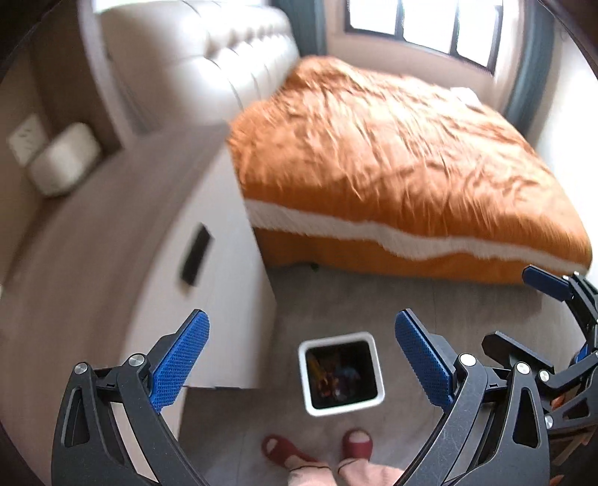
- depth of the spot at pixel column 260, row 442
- 62.1 centimetres
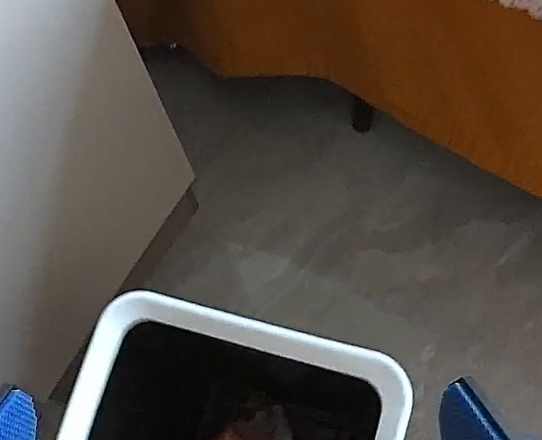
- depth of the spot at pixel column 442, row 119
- 52.3 centimetres
